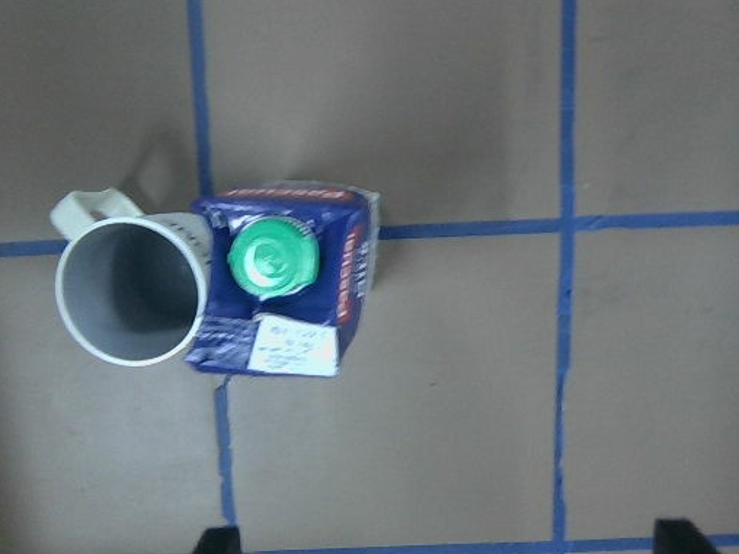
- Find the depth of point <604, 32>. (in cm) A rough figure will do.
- Roughly 44 centimetres.
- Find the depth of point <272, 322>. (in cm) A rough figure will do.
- Roughly 27 centimetres.
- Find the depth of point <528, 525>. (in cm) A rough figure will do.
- Roughly 49 centimetres.
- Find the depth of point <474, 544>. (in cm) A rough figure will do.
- Roughly 50 centimetres.
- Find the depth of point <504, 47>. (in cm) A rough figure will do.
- Roughly 44 centimetres.
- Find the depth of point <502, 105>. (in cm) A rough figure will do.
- Roughly 45 centimetres.
